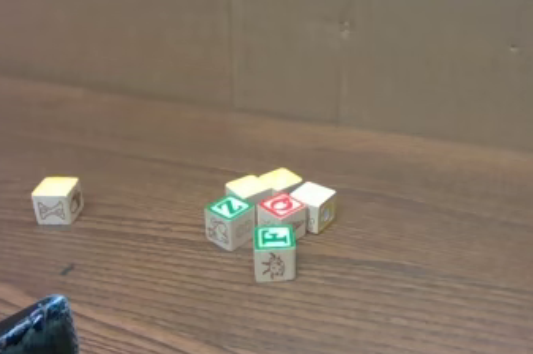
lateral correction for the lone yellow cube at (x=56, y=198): left
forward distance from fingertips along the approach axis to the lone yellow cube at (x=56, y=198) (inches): 12
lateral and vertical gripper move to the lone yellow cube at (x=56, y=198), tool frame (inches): 9 left, 6 down
